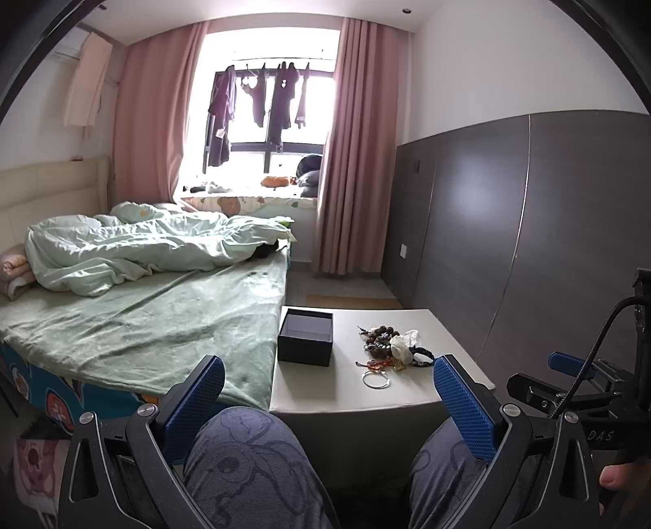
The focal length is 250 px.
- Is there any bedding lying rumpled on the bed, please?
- Yes, there is.
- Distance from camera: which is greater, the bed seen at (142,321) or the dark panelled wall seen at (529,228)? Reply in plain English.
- The dark panelled wall.
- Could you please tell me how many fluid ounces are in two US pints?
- Two US pints are equal to 32 US fluid ounces.
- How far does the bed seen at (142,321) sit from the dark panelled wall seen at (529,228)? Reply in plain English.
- approx 119.7 cm
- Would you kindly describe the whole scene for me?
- This is a bedroom with a bed covered in pale green bedding on the left and a dark panelled wall on the right. Clothes hang in front of a bright window framed by pink curtains. In the foreground, a white-topped table holds a dark box and a small pile of beaded items, with a person's knees and the gripper's blue-padded jaws in front of it.
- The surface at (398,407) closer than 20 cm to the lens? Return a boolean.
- False
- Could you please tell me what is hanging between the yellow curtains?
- Dark clothes, though the curtains are pink.
